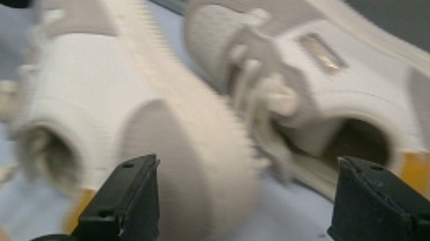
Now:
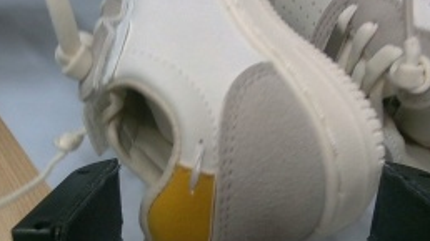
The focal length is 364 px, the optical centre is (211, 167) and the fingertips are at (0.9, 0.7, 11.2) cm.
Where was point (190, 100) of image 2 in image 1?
[94, 135]
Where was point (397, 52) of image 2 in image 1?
[272, 83]
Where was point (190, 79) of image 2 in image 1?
[94, 117]
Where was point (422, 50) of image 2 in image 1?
[286, 82]
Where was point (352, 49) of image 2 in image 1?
[244, 80]
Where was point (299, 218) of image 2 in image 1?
[191, 222]
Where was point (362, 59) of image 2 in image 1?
[251, 87]
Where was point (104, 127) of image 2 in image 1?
[32, 159]
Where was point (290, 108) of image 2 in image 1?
[177, 136]
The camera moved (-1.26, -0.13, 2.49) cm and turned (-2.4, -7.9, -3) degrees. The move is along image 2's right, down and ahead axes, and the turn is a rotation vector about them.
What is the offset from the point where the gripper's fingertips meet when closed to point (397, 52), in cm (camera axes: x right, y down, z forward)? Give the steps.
Match in image 1: (272, 83)
Lens distortion: small
Corrected for the turn = (272, 83) rotated by (2.4, 7.9, 3) degrees = (331, 68)
Disparity in x = 331 − 397 = -66 px
Pixels from centre = 331 − 211 = 120 px
Depth = (focal length × move right − pixels from centre × move ahead) ÷ disparity = (364 × (-1.26) − 120 × 2.49) ÷ (-66) = (-458.64 − 298.8) ÷ (-66) = -757.44 ÷ (-66) = 11.5 cm
Right of the camera = (x − centre x) × depth ÷ focal length = (397 − 211) × 11.5 ÷ 364 = 5.9 cm
Down from the camera = (y − centre y) × depth ÷ focal length = (52 − 167) × 11.5 ÷ 364 = -3.6 cm
Offset = (right, down, depth) − fingertips = (5.9, -3.6, 11.5) − (0.9, 0.7, 11.2) = (5.0, -4.3, 0.3) cm
Is that point where the fingertips would close? no
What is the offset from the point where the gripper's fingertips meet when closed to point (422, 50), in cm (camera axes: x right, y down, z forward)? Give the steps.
Match in image 1: (286, 82)
Lens distortion: small
Corrected for the turn = (286, 82) rotated by (2.4, 7.9, 3) degrees = (346, 68)
Disparity in x = 346 − 422 = -76 px
Pixels from centre = 346 − 211 = 135 px
Depth = (focal length × move right − pixels from centre × move ahead) ÷ disparity = (364 × (-1.26) − 135 × 2.49) ÷ (-76) = (-458.64 − 336.15) ÷ (-76) = -794.79 ÷ (-76) = 10.5 cm
Right of the camera = (x − centre x) × depth ÷ focal length = (422 − 211) × 10.5 ÷ 364 = 6.1 cm
Down from the camera = (y − centre y) × depth ÷ focal length = (50 − 167) × 10.5 ÷ 364 = -3.4 cm
Offset = (right, down, depth) − fingertips = (6.1, -3.4, 10.5) − (0.9, 0.7, 11.2) = (5.2, -4.1, -0.7) cm
Is that point where the fingertips would close? no
